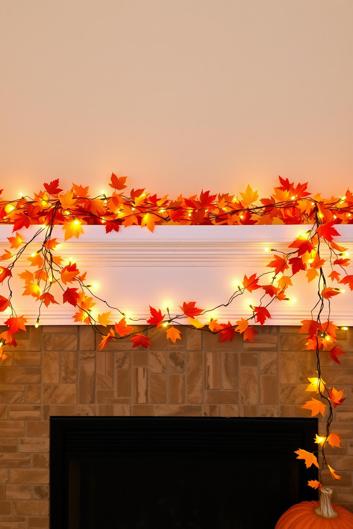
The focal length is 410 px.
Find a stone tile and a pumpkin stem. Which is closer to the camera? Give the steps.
Stone tile: at (194, 377), depth ≈ 148.9 cm
Pumpkin stem: at (325, 504), depth ≈ 133.7 cm
Compare the depths: 133.7 < 148.9
Closer to the camera: pumpkin stem
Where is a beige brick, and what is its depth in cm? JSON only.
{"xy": [87, 378], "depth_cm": 149.6}
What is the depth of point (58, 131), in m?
1.532
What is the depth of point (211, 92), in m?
1.515
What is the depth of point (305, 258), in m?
1.358
